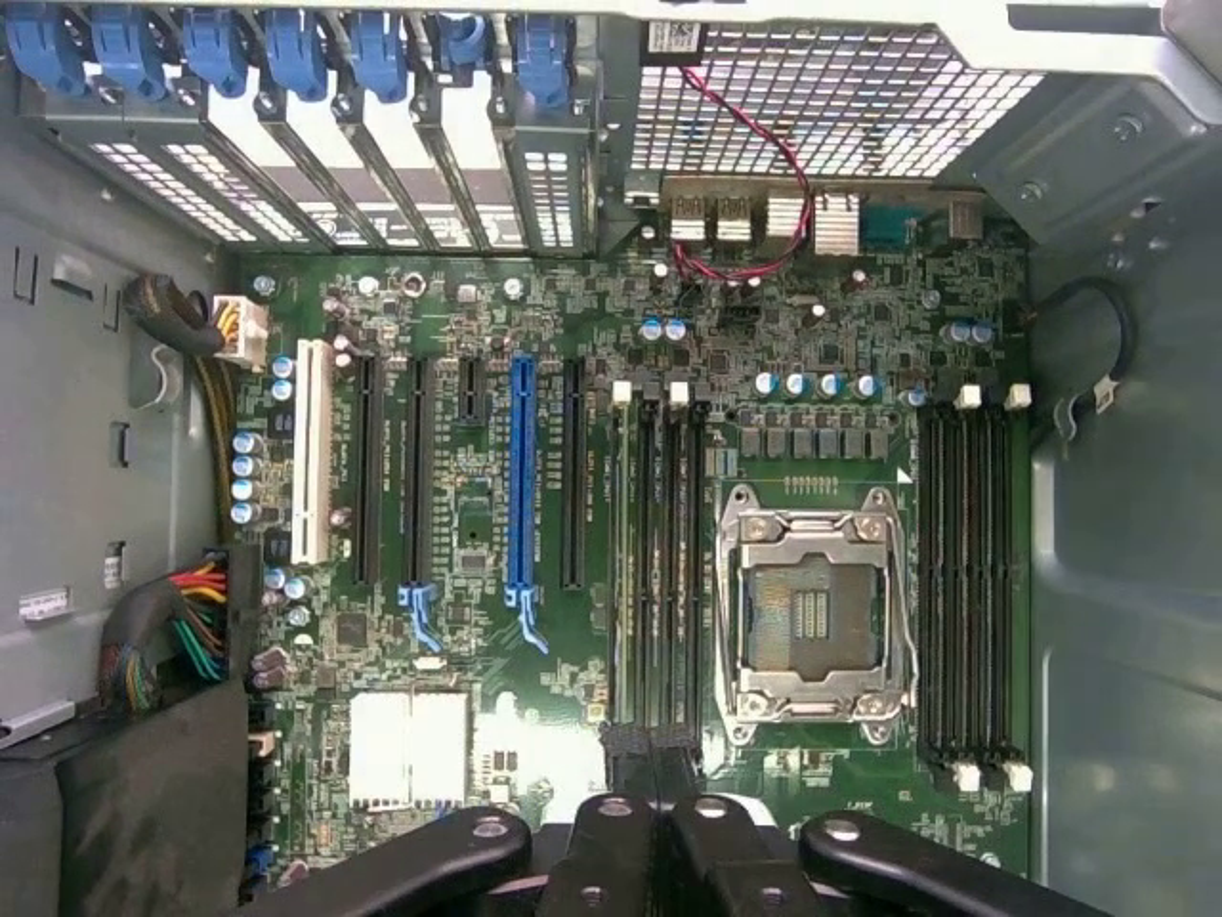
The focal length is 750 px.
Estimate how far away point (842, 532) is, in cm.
30.5
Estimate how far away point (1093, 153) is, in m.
0.217
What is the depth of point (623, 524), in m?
0.306
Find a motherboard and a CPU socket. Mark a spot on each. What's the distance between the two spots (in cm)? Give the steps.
Motherboard: pixel (566, 497), depth ≈ 30.5 cm
CPU socket: pixel (812, 639), depth ≈ 30.5 cm
Difference in the image plane ≈ 11.5 cm
Depth difference = 30.5 - 30.5 = 0.0 cm
Distance = sqrt(difference in the image plane^2 + depth difference^2) = sqrt(11.5^2 + 0.0^2) = 11.5 cm
